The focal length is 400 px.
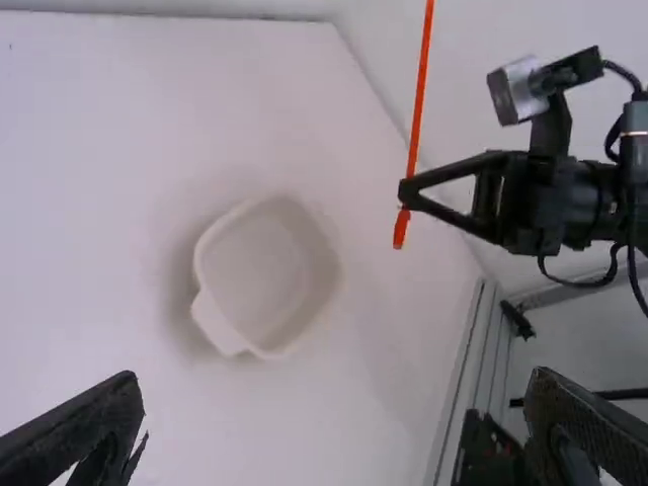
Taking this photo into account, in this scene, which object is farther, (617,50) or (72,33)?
(617,50)

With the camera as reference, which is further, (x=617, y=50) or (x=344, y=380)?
(x=617, y=50)

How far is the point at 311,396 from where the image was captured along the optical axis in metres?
0.426

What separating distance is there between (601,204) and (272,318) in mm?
313

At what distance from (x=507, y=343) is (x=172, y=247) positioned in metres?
0.718

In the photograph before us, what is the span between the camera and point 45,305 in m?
0.278

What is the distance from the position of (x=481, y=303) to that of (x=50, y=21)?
819 mm

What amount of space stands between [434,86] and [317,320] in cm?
65.2

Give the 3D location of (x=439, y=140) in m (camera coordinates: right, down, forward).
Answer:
(0.244, -0.242, 0.897)

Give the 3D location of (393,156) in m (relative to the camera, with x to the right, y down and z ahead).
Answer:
(0.129, -0.192, 0.841)

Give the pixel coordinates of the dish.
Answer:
(203, 262)

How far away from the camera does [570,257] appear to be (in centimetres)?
86.4

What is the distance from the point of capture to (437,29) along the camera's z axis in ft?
2.639

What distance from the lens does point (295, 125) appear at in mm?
606

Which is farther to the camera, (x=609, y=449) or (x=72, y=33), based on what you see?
(x=72, y=33)

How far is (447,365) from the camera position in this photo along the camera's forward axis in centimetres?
67.1

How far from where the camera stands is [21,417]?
24.7 cm

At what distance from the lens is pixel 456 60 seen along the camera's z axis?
81.4cm
